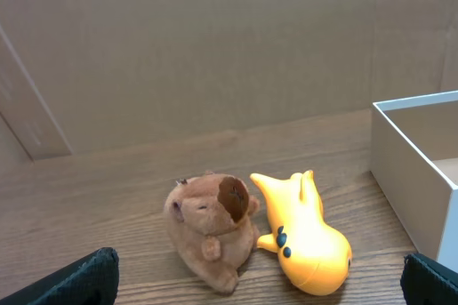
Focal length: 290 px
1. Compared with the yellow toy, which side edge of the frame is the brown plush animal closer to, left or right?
Left
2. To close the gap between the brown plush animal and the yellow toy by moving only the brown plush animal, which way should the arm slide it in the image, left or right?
Right
